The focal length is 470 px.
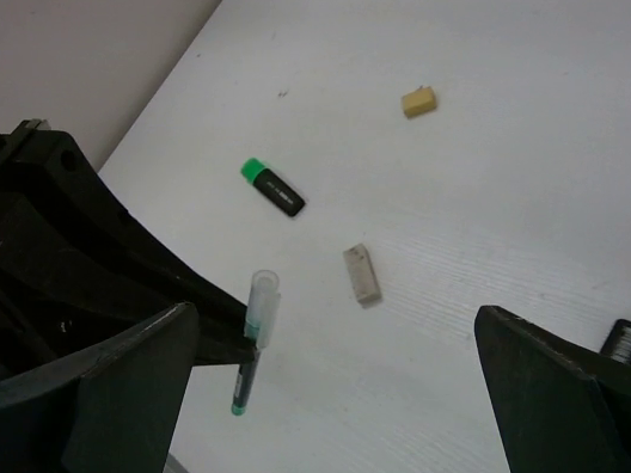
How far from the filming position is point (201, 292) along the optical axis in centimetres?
21.1

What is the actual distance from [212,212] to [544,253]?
374 millimetres

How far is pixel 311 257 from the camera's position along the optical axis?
466 millimetres

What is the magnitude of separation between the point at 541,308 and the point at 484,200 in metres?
0.11

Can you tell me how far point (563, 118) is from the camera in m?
0.40

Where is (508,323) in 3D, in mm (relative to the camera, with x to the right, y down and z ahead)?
(50, 22, 119)

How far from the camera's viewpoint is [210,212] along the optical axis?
57.5cm

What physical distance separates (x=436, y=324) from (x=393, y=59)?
32.6 centimetres

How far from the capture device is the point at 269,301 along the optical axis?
21.0cm

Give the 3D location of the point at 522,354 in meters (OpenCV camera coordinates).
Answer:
(0.049, 0.028, 0.107)

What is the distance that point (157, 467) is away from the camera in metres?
0.12

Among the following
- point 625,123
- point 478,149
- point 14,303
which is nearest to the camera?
point 14,303

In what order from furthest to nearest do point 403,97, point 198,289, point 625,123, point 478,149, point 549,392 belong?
point 403,97, point 478,149, point 625,123, point 198,289, point 549,392

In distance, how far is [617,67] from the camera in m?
0.40

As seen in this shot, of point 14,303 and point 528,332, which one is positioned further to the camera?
point 14,303

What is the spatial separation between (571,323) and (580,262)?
4.8cm

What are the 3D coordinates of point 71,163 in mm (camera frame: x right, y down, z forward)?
(-93, -28, 182)

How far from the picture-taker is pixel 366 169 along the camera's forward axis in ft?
1.59

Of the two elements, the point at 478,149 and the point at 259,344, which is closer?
the point at 259,344

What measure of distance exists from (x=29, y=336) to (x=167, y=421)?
8.3 centimetres

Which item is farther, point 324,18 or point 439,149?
point 324,18

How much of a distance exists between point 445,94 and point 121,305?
40.4 cm

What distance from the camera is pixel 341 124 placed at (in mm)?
535
